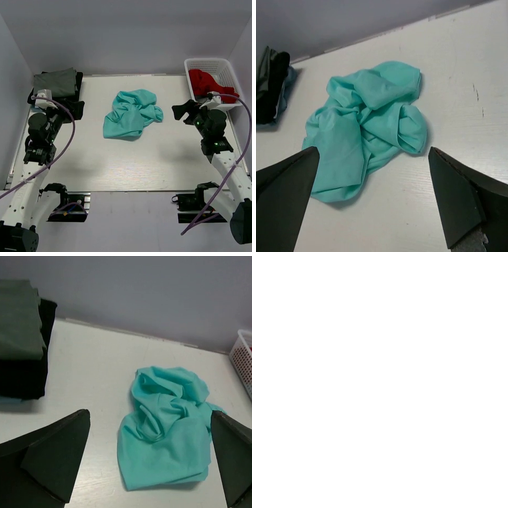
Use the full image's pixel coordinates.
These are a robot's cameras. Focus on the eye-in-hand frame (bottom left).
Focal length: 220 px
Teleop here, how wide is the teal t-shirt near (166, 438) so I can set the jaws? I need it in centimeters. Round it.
The teal t-shirt near (166, 438) is approximately 19 cm in width.

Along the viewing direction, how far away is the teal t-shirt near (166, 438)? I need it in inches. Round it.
From the lens, the teal t-shirt near (166, 438) is about 18 in away.

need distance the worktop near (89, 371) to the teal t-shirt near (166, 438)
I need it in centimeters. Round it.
From the worktop near (89, 371) to the teal t-shirt near (166, 438) it is 24 cm.

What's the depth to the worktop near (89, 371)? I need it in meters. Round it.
Relative to the camera, the worktop near (89, 371) sits at a depth of 0.51 m.

